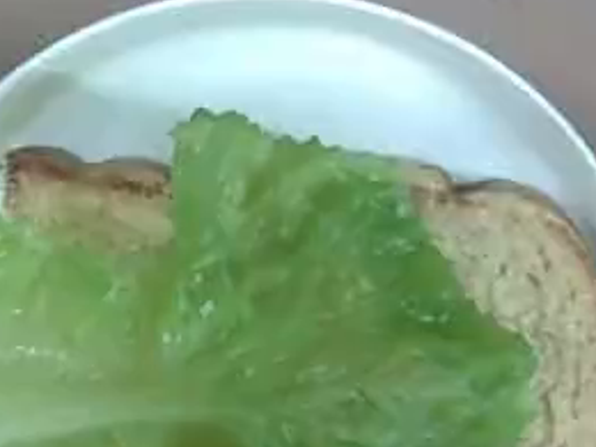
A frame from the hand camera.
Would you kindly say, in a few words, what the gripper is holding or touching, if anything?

No gripper is visible.

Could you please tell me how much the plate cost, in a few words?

Can't tell from the photo.

Give me the range from the camera to pixel (528, 260). A rough figure will do. Write numbers in words.

Twenty centimetres.

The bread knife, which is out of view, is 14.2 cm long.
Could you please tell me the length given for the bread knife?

The bread knife is given as 14.2 cm long.

distance from camera to the small white plate at (303, 46)? A rough figure will do. Write numbers in words.

Twenty centimetres.

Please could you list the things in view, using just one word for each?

Plate, bread, lettuce

From where the camera stands, is the green lettuce leaf at (189, 358) or pixel (436, 102) closer?

The green lettuce leaf at (189, 358).

Of the two, pixel (546, 145) and pixel (37, 333), which one is farther back?

Pixel (546, 145).

